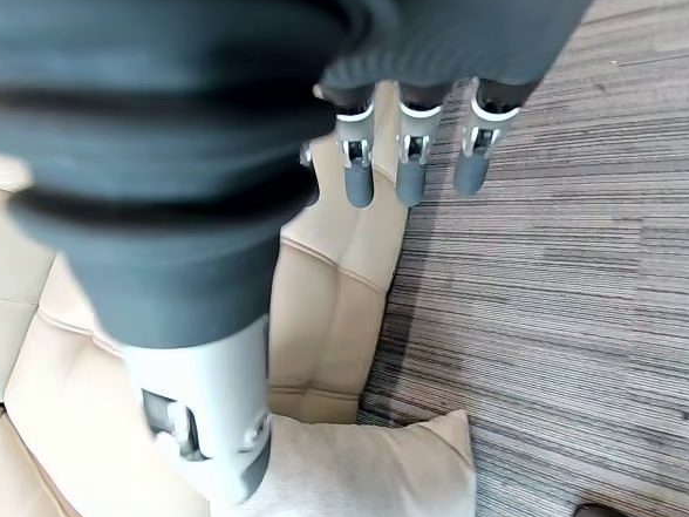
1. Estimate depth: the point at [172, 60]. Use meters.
0.044 meters
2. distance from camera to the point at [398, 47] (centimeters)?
7.2 centimeters
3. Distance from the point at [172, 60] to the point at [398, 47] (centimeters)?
4.5 centimeters
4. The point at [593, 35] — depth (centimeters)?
69.1 centimeters
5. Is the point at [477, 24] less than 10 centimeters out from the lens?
yes
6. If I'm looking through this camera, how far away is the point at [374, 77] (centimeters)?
8.0 centimeters
